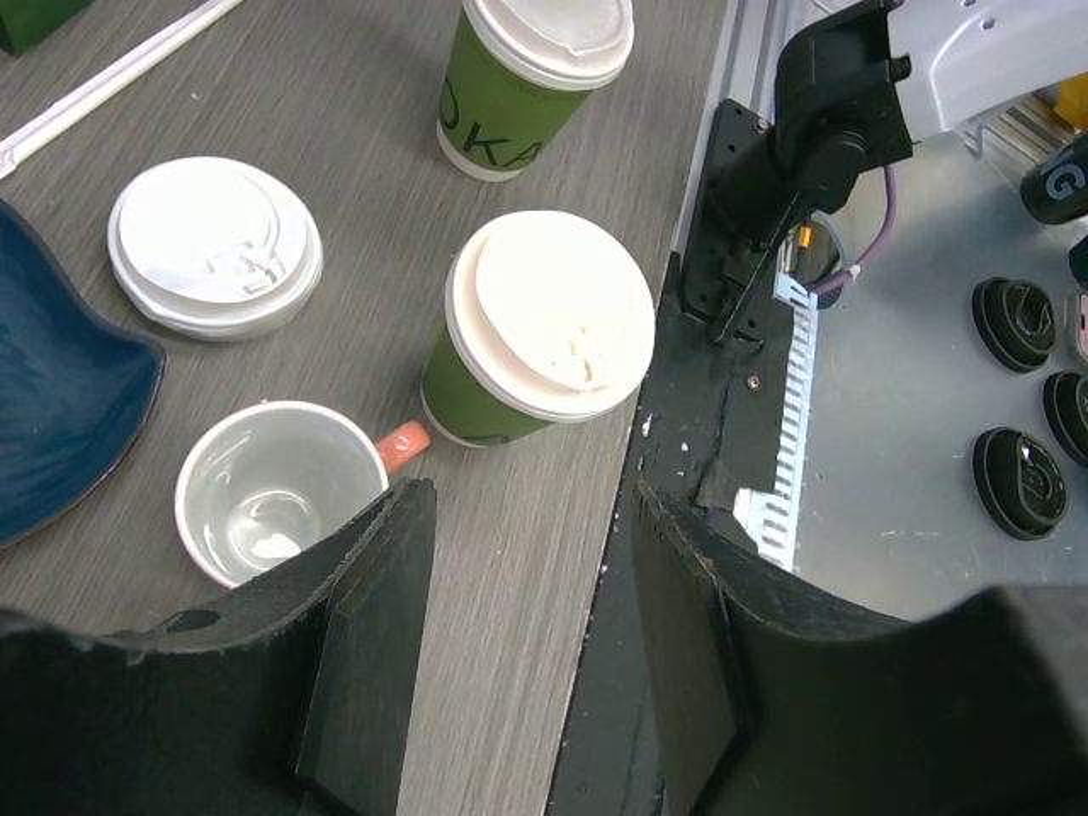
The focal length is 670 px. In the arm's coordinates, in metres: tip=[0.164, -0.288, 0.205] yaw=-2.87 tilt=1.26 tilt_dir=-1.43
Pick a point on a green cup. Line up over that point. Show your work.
Green cup: at (485, 398)
Going straight down, the gripper lands at: (382, 583)
Offset right in the picture ≈ 0.021 m
Offset up in the picture ≈ 0.065 m
Picture right, in the arm's axes = (cos(yaw), sin(yaw)) = (cos(-2.87), sin(-2.87)) = (-0.963, -0.268)
Picture up, in the arm's axes = (-sin(yaw), cos(yaw)) = (0.268, -0.963)
Move = offset right × picture right + offset up × picture up = 0.021 × (-0.963, -0.268) + 0.065 × (0.268, -0.963) = (-0.003, -0.068) m
Target = tip + move = (0.164, -0.288) + (-0.003, -0.068) = (0.161, -0.356) m
Length of the move = √((-0.003)² + (-0.068)²) = 0.068 m
Already lined up (within 0.02 m)? 0.068 ≥ 0.02, so no
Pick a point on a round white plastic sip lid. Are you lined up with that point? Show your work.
Round white plastic sip lid: at (561, 43)
Going straight down, the gripper lands at: (382, 583)
Offset right in the picture ≈ 0.042 m
Offset up in the picture ≈ 0.234 m
Picture right, in the arm's axes = (cos(yaw), sin(yaw)) = (cos(-2.87), sin(-2.87)) = (-0.963, -0.268)
Picture up, in the arm's axes = (-sin(yaw), cos(yaw)) = (0.268, -0.963)
Move = offset right × picture right + offset up × picture up = 0.042 × (-0.963, -0.268) + 0.234 × (0.268, -0.963) = (0.022, -0.237) m
Target = tip + move = (0.164, -0.288) + (0.022, -0.237) = (0.186, -0.525) m
Length of the move = √(0.022² + (-0.237)²) = 0.238 m
Lined up (within 0.02 m)? 0.238 ≥ 0.02, so no
